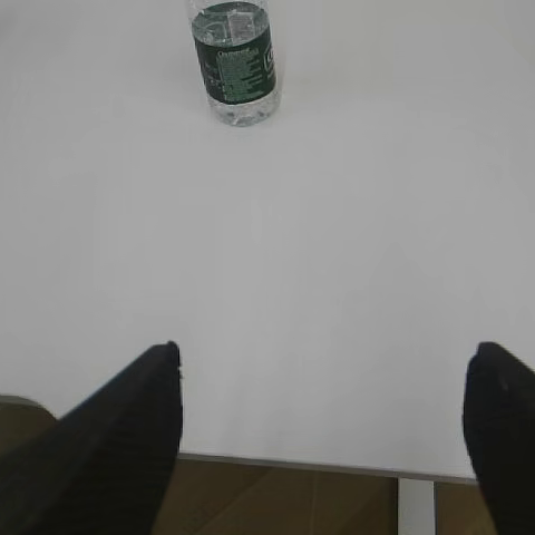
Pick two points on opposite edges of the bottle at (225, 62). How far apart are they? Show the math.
True span ≈ 5.7 cm
Edges: (200, 66), (273, 55)
Span in the image = sqrt((273 - 200)^2 + (66 - 55)^2) = 74 px
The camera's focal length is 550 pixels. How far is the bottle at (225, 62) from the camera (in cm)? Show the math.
Distance from the camera = focal length * true span / span in the image = 550 * 5.7 / 74 = 42.4 cm
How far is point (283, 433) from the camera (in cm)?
32.2
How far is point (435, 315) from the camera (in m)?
0.364
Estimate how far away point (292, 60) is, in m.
0.514
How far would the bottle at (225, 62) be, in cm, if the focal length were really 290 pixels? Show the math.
Distance from the camera = focal length * true span / span in the image = 290 * 5.7 / 74 = 22.3 cm
